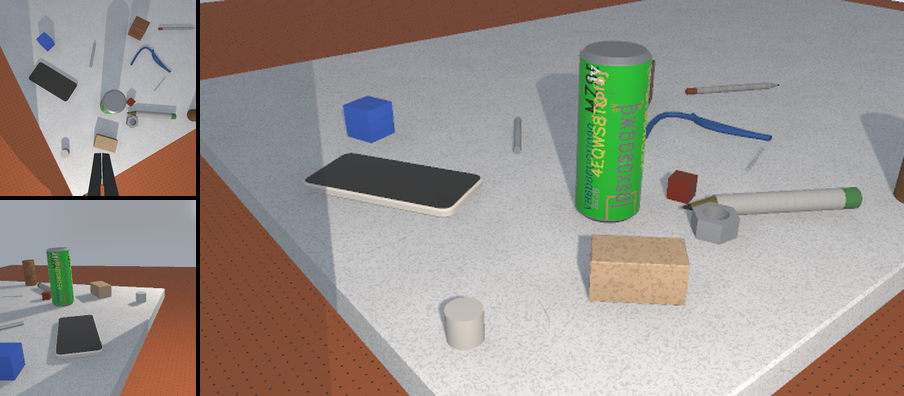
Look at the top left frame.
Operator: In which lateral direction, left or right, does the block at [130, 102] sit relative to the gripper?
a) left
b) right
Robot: b) right
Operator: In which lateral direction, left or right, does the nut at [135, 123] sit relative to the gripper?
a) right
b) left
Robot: a) right
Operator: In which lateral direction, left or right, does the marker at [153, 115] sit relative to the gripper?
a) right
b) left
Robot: a) right
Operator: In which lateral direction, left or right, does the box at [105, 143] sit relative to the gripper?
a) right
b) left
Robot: a) right
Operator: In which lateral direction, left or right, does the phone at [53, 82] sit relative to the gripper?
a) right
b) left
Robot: b) left
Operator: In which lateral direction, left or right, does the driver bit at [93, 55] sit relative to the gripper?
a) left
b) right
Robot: a) left
